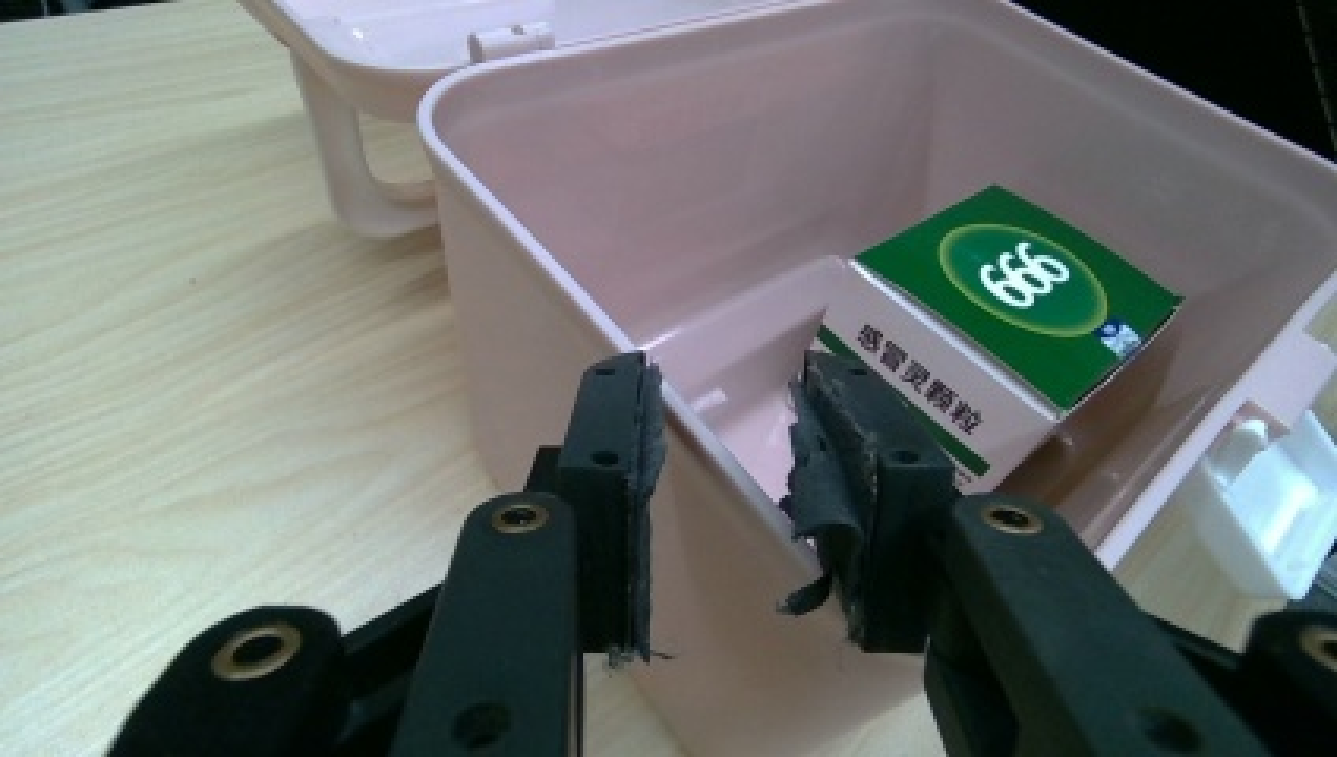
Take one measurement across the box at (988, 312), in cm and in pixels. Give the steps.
Real span ~ 7.3 cm
Endpoints: (907, 231), (1079, 402)
Apparent span = sqrt((1079 - 907)**2 + (402 - 231)**2) = 243 px
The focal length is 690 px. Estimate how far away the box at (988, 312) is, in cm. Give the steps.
Depth = focal length * real span / apparent span = 690 * 7.3 / 243 = 20.7 cm
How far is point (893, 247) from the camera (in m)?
0.215
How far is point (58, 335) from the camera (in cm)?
24.0
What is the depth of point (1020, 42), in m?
0.234
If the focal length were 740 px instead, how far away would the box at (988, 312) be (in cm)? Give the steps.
Depth = focal length * real span / apparent span = 740 * 7.3 / 243 = 22.2 cm
